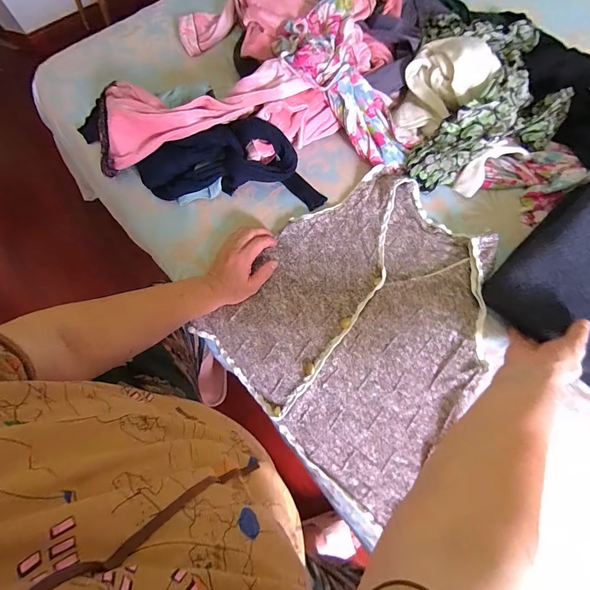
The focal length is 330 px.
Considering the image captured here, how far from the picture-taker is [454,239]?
561 mm

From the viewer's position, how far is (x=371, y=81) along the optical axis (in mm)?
625

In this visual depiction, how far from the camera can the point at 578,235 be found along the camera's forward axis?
47.0 centimetres

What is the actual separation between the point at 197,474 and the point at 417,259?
44.3cm

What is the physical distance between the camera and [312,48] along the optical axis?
54.7 centimetres

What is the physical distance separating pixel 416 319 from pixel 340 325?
122 mm

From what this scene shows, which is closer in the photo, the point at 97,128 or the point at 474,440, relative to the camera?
the point at 474,440

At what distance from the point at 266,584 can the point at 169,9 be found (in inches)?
46.15

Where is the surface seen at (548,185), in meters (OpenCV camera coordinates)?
(0.442, -0.193, 0.555)

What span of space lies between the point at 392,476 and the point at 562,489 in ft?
0.76

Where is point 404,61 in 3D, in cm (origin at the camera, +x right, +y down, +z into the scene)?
(21.4, -45.9, 60.4)

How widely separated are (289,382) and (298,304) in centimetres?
12.1

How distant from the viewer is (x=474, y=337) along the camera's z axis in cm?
50.9

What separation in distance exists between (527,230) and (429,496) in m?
0.48

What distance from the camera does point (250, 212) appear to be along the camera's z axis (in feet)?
1.97

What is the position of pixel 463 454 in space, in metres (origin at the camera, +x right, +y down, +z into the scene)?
(0.162, 0.151, 0.329)

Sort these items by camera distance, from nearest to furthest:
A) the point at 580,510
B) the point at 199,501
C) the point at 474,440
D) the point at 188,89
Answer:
1. the point at 199,501
2. the point at 474,440
3. the point at 580,510
4. the point at 188,89

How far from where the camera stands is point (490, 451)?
31.7 centimetres

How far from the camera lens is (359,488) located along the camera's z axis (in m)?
0.48

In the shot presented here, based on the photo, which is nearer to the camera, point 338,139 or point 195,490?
point 195,490

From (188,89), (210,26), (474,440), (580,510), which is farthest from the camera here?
(210,26)

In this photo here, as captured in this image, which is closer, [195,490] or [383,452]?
[195,490]

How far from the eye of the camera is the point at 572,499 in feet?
1.52
